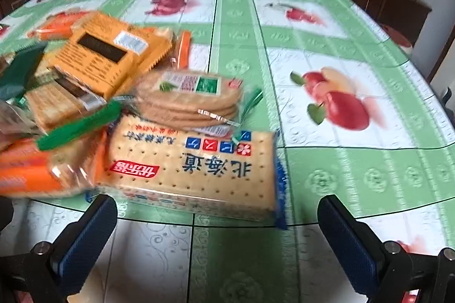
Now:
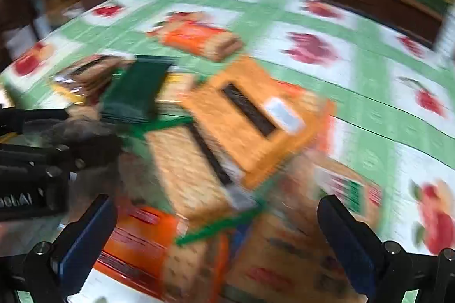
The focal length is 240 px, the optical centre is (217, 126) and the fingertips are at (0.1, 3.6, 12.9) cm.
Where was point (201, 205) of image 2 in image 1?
[58, 113]
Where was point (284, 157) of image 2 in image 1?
[137, 73]
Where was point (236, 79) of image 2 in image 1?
[89, 30]
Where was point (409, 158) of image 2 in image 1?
[284, 57]
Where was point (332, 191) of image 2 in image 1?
[185, 86]
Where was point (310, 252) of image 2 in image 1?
[171, 139]
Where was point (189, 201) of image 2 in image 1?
[48, 113]
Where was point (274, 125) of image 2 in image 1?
[123, 50]
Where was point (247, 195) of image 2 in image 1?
[97, 98]
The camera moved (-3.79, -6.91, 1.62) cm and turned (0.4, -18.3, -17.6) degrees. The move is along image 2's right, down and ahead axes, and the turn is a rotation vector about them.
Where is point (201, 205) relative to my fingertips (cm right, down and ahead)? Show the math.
Same point in image 1: (58, 113)
Lens distortion: too large to triangulate
Estimated depth ≈ 12.9 cm
Right of the camera ≈ -0.9 cm
Down from the camera ≈ 4.4 cm
Offset = (right, down, depth) - fingertips = (-0.9, 4.4, 12.9) - (0.1, 3.6, 12.9) = (-1.0, 0.8, 0.0) cm
If I closed now, would that point be between the fingertips? yes
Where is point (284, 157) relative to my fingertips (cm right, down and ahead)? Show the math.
Same point in image 1: (137, 73)
Lens distortion: small
Corrected for the turn = (137, 73) rotated by (-0.4, 18.3, 17.6) degrees = (234, 68)
Disparity in y = 68 - 157 = -89 px
Pixels from centre = 68 - 126 = -58 px
Depth = (focal length * move down - pixels from centre * move ahead) / disparity = (240 * (-6.91) - (-58) * 1.62) / (-89) = (-1658.4 - (-93.96)) / (-89) = -1564.44 / (-89) = 17.6 cm
Right of the camera ≈ 5.1 cm
Down from the camera ≈ 2.4 cm
Offset = (right, down, depth) - fingertips = (5.1, 2.4, 17.6) - (0.1, 3.6, 12.9) = (5.0, -1.2, 4.7) cm
If I closed now, would that point be between the fingertips? no
